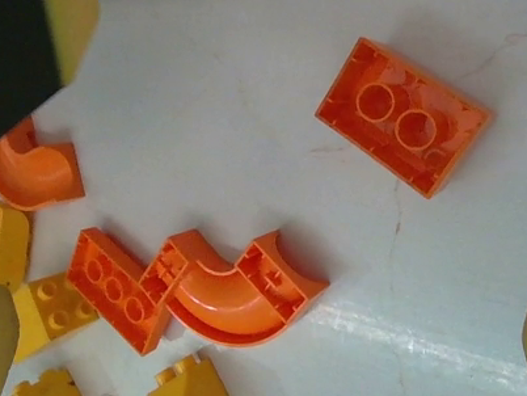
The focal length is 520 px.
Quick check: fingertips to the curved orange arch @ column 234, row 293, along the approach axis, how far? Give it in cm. Close to 9.3 centimeters.
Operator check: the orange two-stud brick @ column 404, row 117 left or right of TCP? Pretty sure it's right.
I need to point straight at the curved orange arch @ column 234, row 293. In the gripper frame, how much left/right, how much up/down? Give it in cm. Shift 1.5 centimeters left and 8.6 centimeters down.
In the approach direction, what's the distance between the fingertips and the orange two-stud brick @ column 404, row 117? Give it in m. 0.080 meters from the fingertips.
